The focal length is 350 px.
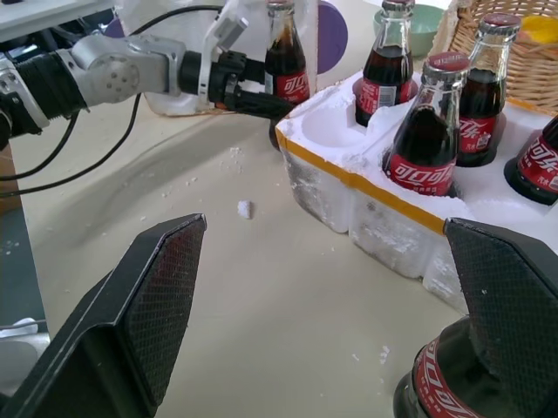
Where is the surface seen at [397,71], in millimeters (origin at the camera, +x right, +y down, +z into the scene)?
(114, -128, 319)

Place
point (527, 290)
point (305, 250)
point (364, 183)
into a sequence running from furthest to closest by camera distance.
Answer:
point (305, 250), point (364, 183), point (527, 290)

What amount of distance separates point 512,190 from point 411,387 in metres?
0.18

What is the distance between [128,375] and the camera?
6.2cm

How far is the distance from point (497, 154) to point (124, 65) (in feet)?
1.19

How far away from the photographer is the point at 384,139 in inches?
11.66

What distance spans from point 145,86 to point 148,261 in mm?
352

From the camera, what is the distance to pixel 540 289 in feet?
0.21

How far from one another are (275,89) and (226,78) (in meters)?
0.06

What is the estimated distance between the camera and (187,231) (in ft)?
0.29

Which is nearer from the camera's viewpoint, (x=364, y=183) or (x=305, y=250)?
(x=364, y=183)

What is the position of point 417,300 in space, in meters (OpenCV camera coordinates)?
(0.126, 0.082, 0.304)

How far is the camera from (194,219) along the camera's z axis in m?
0.10

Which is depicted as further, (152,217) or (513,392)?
(152,217)

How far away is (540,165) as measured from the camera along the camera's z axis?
0.26m

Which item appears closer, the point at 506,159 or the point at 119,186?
the point at 506,159

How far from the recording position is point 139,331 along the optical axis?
0.06 m

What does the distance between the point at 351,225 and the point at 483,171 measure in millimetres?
121

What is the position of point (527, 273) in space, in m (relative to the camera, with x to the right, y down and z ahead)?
(0.050, 0.013, 0.067)

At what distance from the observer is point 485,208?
0.884ft

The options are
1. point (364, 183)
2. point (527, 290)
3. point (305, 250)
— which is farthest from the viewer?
point (305, 250)

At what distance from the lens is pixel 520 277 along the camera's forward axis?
6.9 cm

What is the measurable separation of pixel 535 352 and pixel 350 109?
1.034 ft
